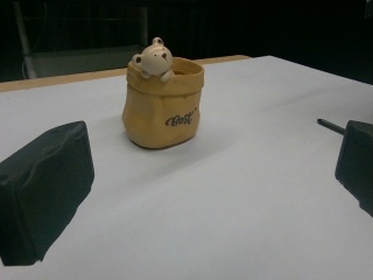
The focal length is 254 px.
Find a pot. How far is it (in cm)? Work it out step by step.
Pixel: (162, 107)
Edges: (158, 148), (167, 49)
Span in pixels = √((167 - 158)² + (148 - 49)²) = 99 px
Actual span ≈ 9.7 cm
Depth = focal length · actual span / span in pixels = 254 · 9.7 / 99 = 24.9 cm
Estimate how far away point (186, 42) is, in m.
2.65
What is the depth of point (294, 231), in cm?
19.0
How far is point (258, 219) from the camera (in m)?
0.20
